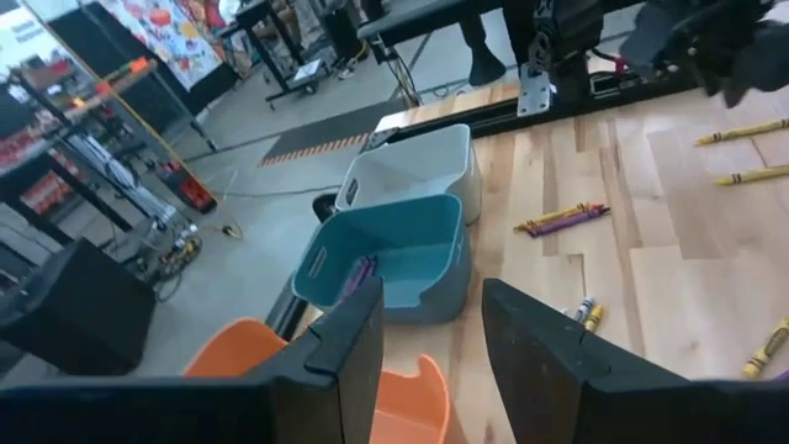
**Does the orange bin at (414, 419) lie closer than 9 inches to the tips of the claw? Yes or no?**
No.

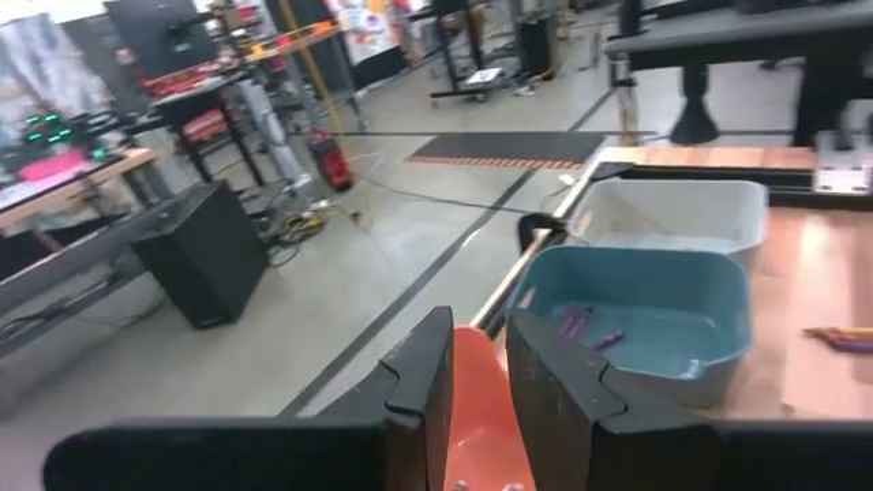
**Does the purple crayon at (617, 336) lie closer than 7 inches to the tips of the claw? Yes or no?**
No.

